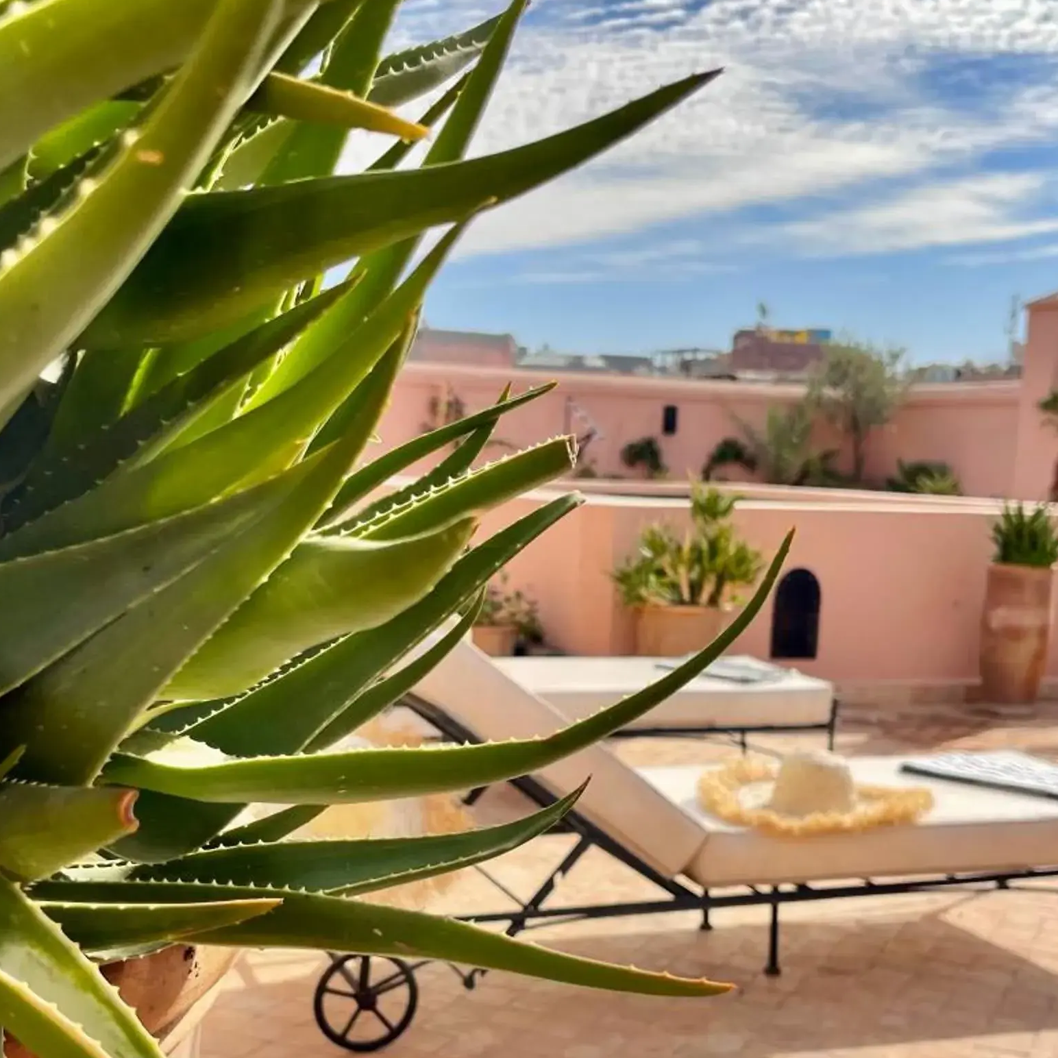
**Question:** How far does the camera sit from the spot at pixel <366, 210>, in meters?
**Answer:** 1.27 m.

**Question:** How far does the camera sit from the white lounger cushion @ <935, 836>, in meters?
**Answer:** 3.91 m.

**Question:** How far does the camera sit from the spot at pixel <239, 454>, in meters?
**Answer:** 1.34 m.

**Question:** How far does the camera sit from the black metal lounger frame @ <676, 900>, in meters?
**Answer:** 3.84 m.

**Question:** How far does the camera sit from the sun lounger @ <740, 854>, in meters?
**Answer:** 3.78 m.

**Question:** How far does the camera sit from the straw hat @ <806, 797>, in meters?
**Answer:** 3.95 m.

